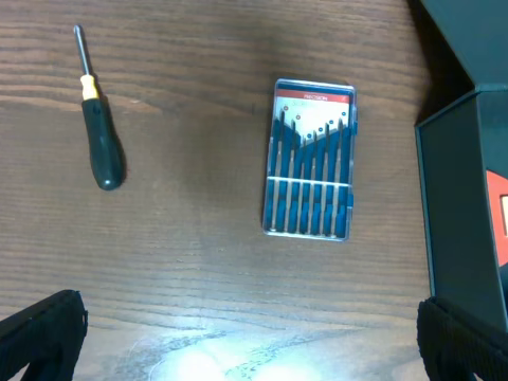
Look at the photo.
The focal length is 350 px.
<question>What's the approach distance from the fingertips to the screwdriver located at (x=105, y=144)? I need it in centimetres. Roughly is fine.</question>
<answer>about 19 cm</answer>
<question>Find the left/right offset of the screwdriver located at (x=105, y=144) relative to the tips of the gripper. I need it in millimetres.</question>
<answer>119 mm left</answer>
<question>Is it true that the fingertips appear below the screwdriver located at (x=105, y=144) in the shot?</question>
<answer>yes</answer>
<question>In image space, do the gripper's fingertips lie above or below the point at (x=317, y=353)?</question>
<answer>above</answer>
